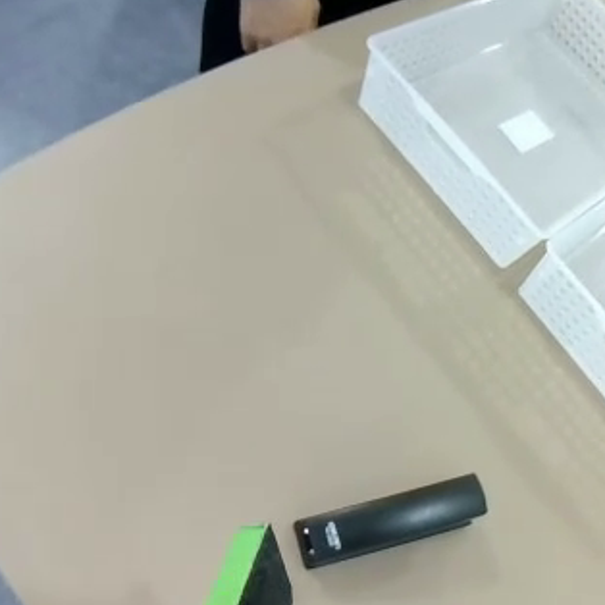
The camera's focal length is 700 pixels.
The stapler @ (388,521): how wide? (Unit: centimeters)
3.0 centimeters

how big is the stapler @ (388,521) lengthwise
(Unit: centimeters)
12.1 centimeters

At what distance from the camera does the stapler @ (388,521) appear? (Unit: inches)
16.3 inches

